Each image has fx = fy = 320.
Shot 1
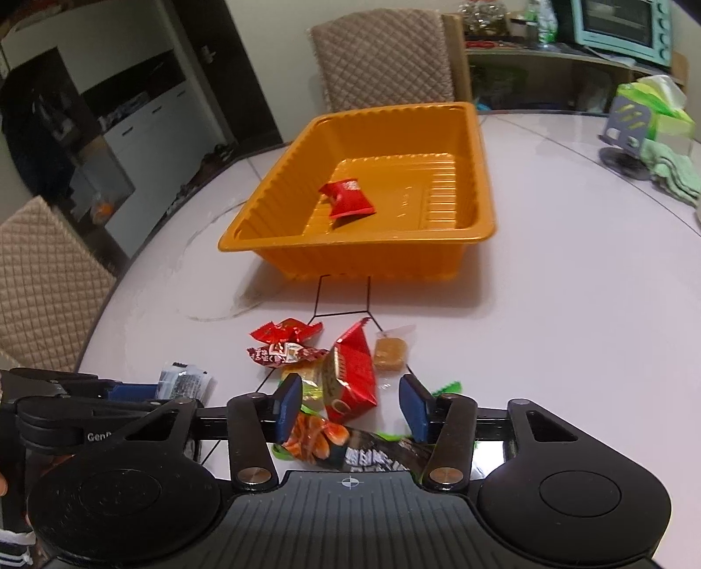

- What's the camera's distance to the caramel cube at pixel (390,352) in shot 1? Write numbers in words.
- twenty-one centimetres
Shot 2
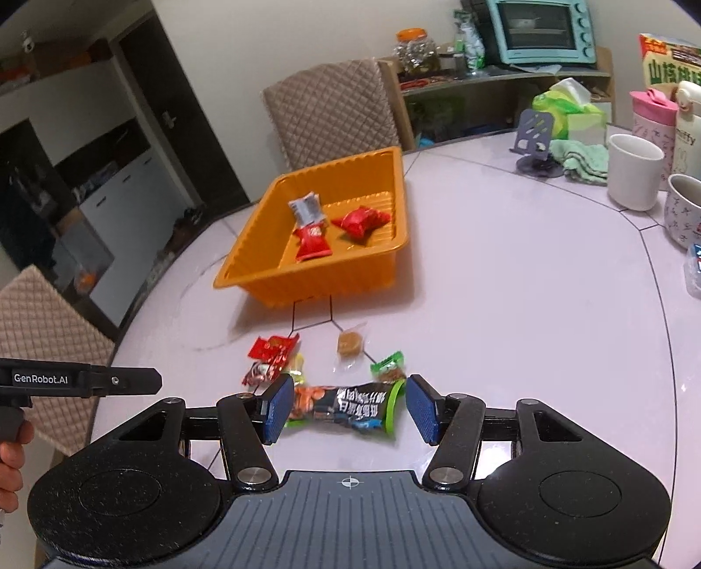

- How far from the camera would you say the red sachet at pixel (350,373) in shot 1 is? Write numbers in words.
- nineteen centimetres
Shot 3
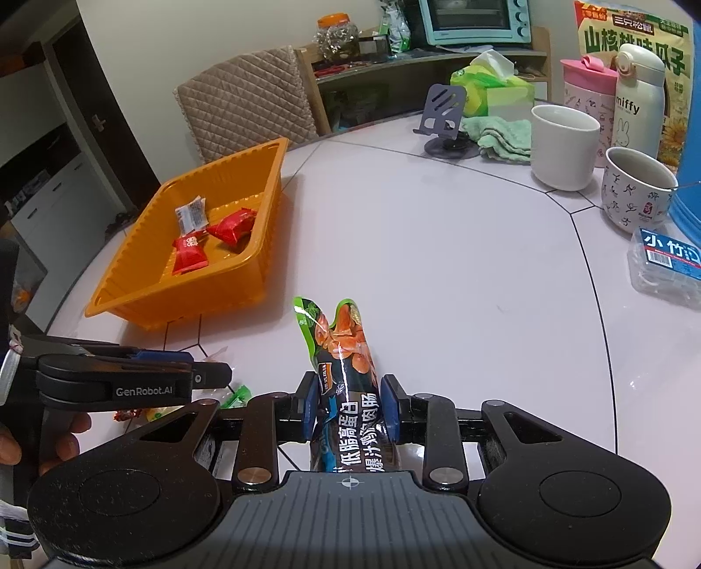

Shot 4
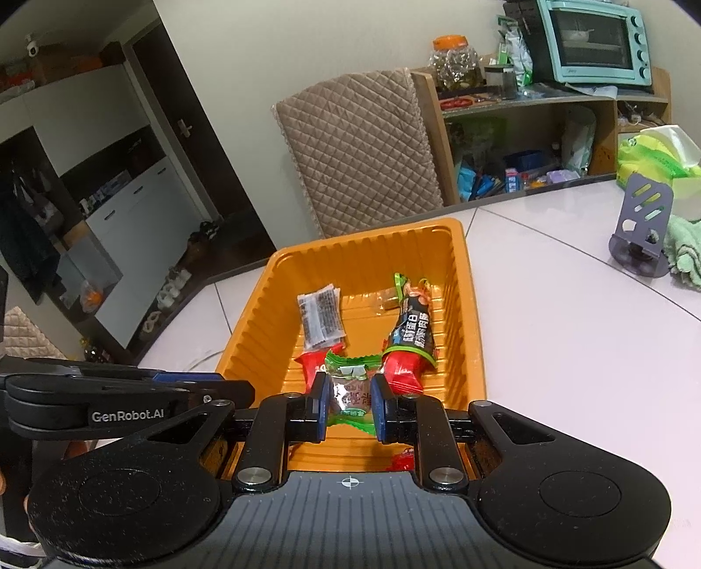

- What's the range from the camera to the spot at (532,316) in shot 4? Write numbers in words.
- twenty-eight centimetres
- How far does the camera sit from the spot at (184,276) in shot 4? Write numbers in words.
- two hundred thirty centimetres
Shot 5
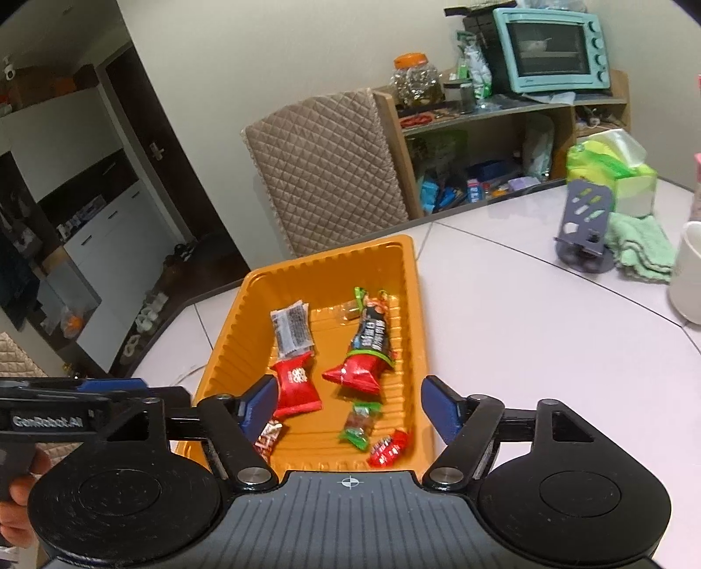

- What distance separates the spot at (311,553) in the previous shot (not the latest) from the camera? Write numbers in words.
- four centimetres
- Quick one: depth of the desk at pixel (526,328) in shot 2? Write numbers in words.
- twenty-six centimetres
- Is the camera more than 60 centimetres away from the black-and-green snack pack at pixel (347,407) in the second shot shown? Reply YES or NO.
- NO
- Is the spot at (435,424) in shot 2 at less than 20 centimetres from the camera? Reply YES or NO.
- YES
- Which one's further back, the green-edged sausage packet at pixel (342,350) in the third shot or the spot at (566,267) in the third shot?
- the spot at (566,267) in the third shot
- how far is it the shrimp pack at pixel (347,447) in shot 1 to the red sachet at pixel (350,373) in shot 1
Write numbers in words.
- five centimetres
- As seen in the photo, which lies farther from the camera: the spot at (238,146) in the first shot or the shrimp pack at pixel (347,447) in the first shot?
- the spot at (238,146) in the first shot
